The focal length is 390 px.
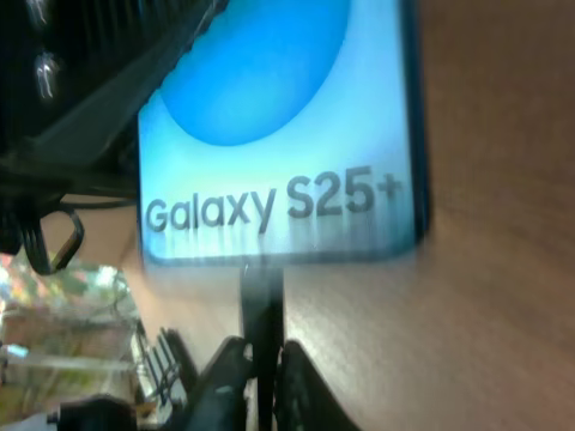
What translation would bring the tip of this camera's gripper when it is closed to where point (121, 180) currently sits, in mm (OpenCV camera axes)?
(-53, -47, 37)

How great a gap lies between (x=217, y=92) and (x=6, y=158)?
0.064 metres

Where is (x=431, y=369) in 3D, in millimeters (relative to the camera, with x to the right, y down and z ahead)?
(103, 110, 283)

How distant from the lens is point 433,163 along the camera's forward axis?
0.338 metres

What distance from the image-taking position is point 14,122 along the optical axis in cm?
10.2

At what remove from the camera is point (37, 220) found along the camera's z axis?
0.162 m

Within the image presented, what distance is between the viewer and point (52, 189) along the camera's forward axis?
12.8 cm

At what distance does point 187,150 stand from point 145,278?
70.6cm

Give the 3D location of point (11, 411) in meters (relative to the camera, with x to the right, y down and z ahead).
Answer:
(-1.556, 1.105, 2.094)

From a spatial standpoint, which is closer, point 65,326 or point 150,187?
point 150,187

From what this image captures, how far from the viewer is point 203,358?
510 millimetres

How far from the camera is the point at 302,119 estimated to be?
0.087 meters

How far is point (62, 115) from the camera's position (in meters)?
0.097

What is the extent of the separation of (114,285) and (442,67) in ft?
10.038

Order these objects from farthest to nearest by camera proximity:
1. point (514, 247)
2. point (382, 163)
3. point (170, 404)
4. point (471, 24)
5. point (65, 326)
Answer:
point (65, 326) → point (170, 404) → point (471, 24) → point (514, 247) → point (382, 163)

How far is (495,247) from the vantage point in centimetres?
27.8

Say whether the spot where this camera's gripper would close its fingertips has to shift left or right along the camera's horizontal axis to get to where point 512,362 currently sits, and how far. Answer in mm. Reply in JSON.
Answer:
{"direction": "right", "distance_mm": 145}

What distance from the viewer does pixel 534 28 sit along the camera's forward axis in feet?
1.008

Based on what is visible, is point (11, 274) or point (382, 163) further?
point (11, 274)

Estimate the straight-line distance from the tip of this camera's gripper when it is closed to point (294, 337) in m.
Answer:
0.312

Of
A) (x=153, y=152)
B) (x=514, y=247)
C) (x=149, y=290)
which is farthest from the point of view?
(x=149, y=290)

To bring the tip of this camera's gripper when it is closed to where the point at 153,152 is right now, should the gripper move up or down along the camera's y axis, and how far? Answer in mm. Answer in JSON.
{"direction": "up", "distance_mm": 53}

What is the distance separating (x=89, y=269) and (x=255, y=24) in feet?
10.765

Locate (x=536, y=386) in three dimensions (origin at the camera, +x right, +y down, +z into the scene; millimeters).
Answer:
(146, 101, 236)

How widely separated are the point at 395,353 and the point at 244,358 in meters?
0.259

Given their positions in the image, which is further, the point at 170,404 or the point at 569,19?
the point at 170,404
